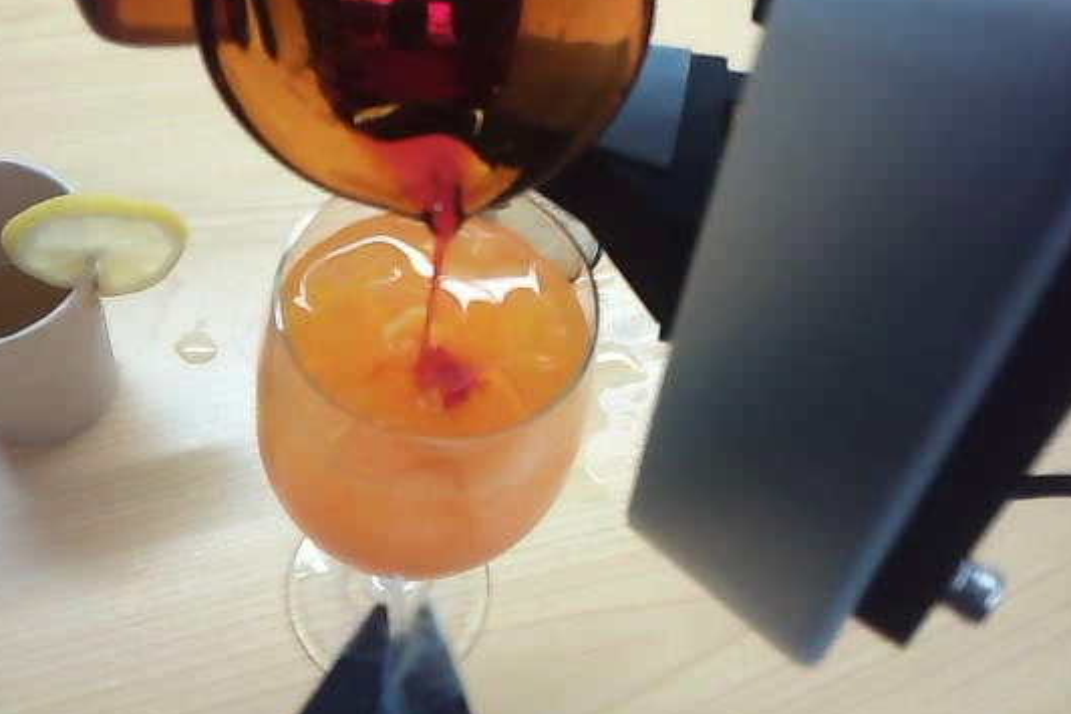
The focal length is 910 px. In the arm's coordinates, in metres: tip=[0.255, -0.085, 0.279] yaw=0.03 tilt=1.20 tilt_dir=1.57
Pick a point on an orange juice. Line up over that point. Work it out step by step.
Orange juice: pixel (429, 354)
Going straight down, the gripper lands: below the image
Error right in the image ≈ 0.001 m
Error up in the image ≈ 0.073 m
Image right, in the arm's axes = (cos(yaw), sin(yaw)) = (cos(0.03), sin(0.03)) = (1.000, 0.030)
Image up, in the arm's axes = (-sin(yaw), cos(yaw)) = (-0.030, 1.000)
Move = error right × image right + error up × image up = 0.001 × (1.000, 0.030) + 0.073 × (-0.030, 1.000) = (-0.001, 0.073) m
Target = tip + move = (0.255, -0.085) + (-0.001, 0.073) = (0.254, -0.012) m
Distance to move = √((-0.001)² + 0.073²) = 0.073 m
Lined up before moving (within 0.02 m)? 0.073 ≥ 0.02, so no
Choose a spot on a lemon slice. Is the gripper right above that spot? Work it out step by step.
Lemon slice: pixel (95, 238)
Going straight down, the gripper lands: below the image
Error right in the image ≈ -0.106 m
Error up in the image ≈ 0.160 m
Image right, in the arm's axes = (cos(yaw), sin(yaw)) = (cos(0.03), sin(0.03)) = (1.000, 0.030)
Image up, in the arm's axes = (-sin(yaw), cos(yaw)) = (-0.030, 1.000)
Move = error right × image right + error up × image up = -0.106 × (1.000, 0.030) + 0.160 × (-0.030, 1.000) = (-0.111, 0.157) m
Target = tip + move = (0.255, -0.085) + (-0.111, 0.157) = (0.144, 0.072) m
Distance to move = √((-0.111)² + 0.157²) = 0.192 m
Lined up (within 0.02 m)? 0.192 ≥ 0.02, so no
